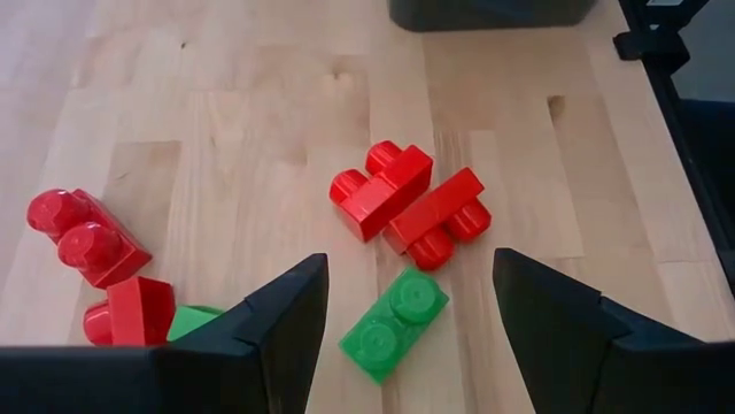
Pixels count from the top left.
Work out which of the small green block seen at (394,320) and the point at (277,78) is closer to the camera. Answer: The small green block seen at (394,320).
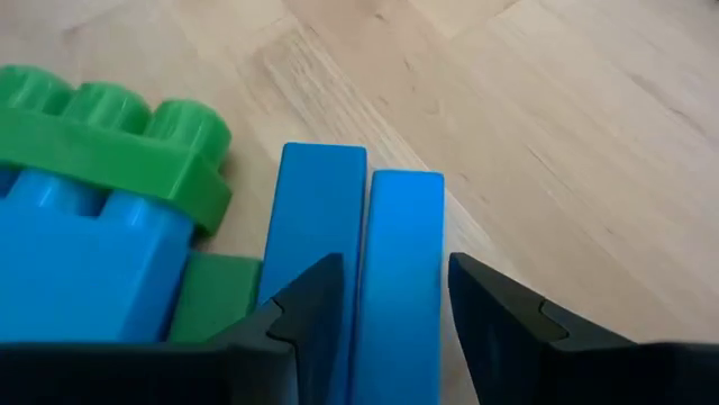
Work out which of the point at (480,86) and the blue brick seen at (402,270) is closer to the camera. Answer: The blue brick seen at (402,270).
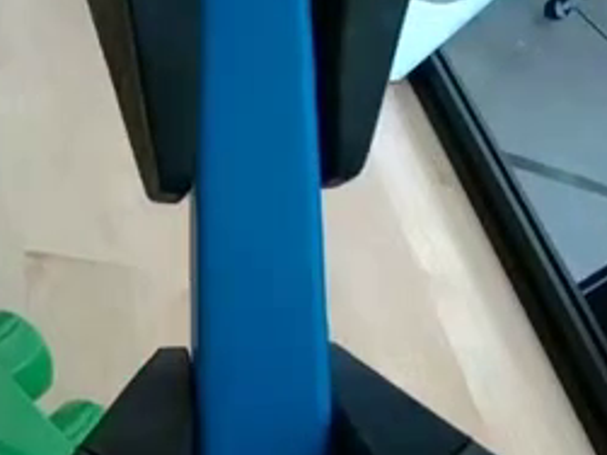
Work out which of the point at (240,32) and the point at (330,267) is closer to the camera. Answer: The point at (240,32).
